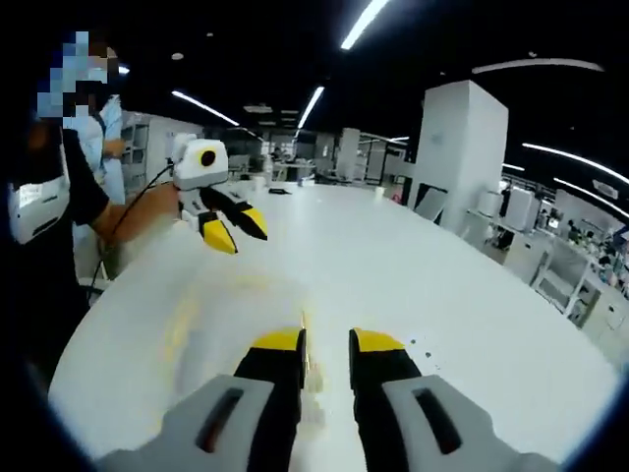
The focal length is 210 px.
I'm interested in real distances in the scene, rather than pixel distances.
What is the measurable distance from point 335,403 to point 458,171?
9.576 feet

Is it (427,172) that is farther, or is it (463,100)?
(427,172)

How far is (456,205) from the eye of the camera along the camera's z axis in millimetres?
2381

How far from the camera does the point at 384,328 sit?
30.9cm

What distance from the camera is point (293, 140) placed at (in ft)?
20.310

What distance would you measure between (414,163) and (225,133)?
5879 mm

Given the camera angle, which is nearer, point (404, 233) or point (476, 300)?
point (476, 300)

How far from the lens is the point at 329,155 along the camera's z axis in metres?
6.542

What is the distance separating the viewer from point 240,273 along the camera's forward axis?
0.405 metres

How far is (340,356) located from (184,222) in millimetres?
685

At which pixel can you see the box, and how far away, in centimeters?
(231,305), 31.4 centimeters

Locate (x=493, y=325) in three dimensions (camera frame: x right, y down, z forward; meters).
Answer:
(0.354, 0.182, 0.302)

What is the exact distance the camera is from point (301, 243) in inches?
23.00

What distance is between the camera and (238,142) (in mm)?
5865

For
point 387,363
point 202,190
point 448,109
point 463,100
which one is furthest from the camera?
point 448,109

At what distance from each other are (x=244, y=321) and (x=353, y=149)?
6.910 meters

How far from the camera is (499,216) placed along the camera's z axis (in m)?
1.849

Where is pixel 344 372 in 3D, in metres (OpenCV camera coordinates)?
(0.024, 0.171, 0.228)
